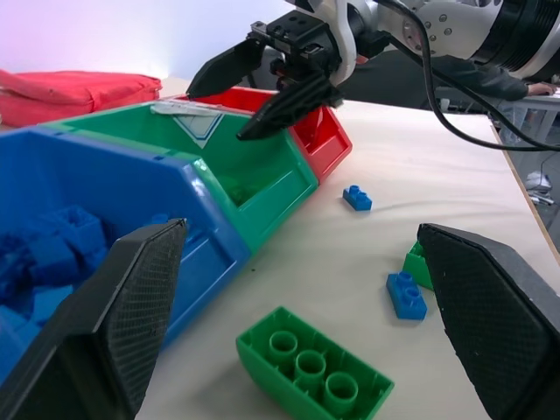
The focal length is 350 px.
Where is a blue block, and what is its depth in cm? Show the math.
Location: (409, 304)
Opposite edges: (398, 273), (414, 319)
Apparent size = sqrt((414 - 398)^2 + (319 - 273)^2) = 49 px
Physical size ≈ 3.0 cm
Distance = focal length * physical size / apparent size = 350 * 3.0 / 49 = 21.4 cm
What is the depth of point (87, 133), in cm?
24.0
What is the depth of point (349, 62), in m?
0.263
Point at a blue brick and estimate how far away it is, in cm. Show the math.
Location: (55, 264)
Opposite edges: (33, 261), (75, 260)
Apparent size = sqrt((75 - 33)^2 + (261 - 260)^2) = 42 px
Physical size ≈ 2.6 cm
Distance = focal length * physical size / apparent size = 350 * 2.6 / 42 = 21.7 cm
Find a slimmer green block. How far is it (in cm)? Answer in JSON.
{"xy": [321, 382], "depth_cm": 14.5}
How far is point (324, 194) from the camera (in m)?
0.354
